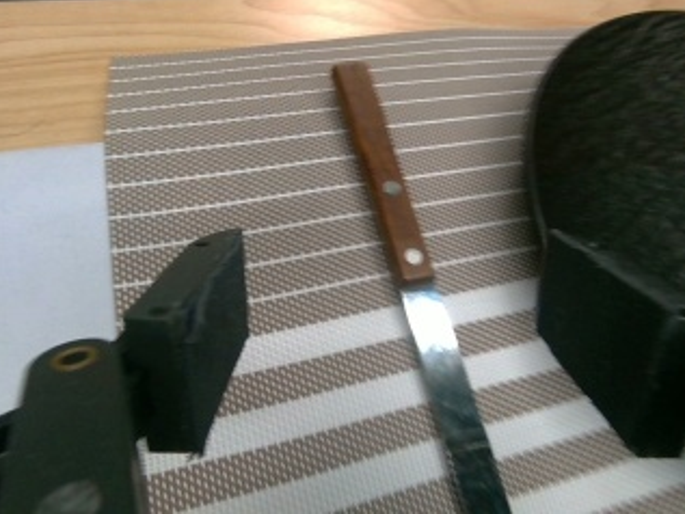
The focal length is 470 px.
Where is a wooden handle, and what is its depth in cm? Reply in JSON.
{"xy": [405, 245], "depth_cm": 16.5}
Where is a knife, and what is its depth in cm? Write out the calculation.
Pixel: (465, 439)
Edge pixels: (400, 295), (433, 284)
Size in pixels = √((433 − 400)² + (295 − 284)²) = 35 px
Real size ≈ 1.2 cm
Distance = focal length × real size / size in pixels = 470 × 1.2 / 35 = 16.1 cm
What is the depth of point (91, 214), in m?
0.162
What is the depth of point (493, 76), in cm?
22.2
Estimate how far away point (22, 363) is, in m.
0.141
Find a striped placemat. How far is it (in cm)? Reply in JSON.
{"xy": [230, 156], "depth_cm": 18.0}
